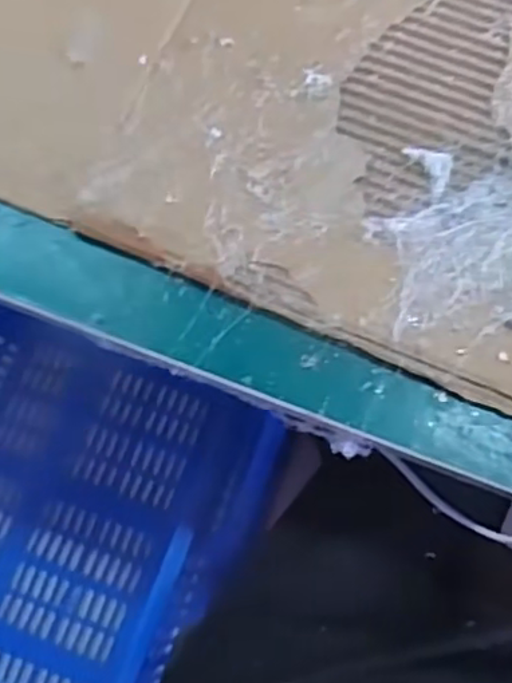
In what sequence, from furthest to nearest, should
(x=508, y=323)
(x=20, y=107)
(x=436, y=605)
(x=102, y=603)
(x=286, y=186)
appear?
(x=102, y=603) > (x=436, y=605) > (x=20, y=107) > (x=286, y=186) > (x=508, y=323)

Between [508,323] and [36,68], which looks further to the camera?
[36,68]

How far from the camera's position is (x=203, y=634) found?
1.711 ft

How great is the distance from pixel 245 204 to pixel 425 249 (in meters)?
0.09

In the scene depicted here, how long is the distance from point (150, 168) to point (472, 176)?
166 millimetres

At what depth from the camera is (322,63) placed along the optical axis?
41.5 cm

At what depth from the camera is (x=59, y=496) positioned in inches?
44.33

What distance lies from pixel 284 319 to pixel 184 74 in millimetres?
149

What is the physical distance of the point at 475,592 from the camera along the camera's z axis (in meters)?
0.50

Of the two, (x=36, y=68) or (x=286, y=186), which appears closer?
(x=286, y=186)

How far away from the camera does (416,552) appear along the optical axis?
51.7 cm

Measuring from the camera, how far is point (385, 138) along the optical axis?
1.304 ft

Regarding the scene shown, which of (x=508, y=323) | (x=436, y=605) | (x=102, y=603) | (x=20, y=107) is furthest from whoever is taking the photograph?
(x=102, y=603)

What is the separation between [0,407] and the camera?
1171mm

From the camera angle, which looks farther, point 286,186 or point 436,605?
point 436,605

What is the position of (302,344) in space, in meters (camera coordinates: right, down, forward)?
(0.023, 0.002, 0.379)

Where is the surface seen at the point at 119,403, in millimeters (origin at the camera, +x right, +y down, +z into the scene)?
(-198, 93, 1144)

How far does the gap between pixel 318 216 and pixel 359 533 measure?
0.24 meters

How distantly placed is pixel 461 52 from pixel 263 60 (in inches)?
4.16

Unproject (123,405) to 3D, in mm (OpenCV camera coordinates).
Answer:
(-192, 95, 1143)

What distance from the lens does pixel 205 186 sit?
0.40 metres

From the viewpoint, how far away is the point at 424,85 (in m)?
0.41

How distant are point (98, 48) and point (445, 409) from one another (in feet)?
0.90
